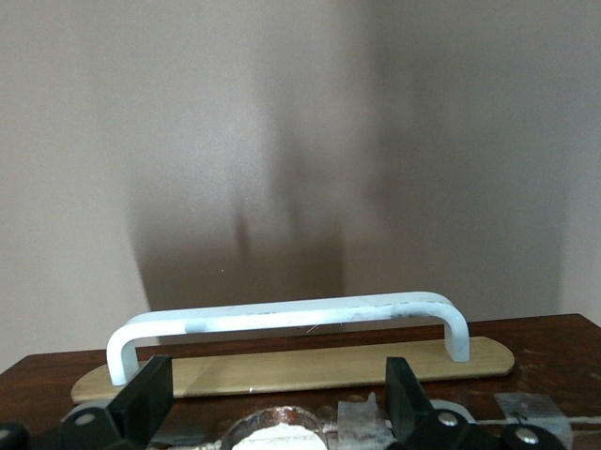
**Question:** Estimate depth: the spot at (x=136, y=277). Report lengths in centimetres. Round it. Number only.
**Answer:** 32

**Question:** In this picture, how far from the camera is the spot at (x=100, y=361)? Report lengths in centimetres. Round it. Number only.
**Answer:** 20

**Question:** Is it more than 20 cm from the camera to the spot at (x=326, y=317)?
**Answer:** No.

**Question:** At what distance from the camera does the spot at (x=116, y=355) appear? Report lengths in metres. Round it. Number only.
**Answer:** 0.17

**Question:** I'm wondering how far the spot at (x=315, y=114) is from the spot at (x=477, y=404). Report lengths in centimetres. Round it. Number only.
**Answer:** 21

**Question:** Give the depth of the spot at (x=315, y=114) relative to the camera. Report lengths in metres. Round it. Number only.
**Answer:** 0.27

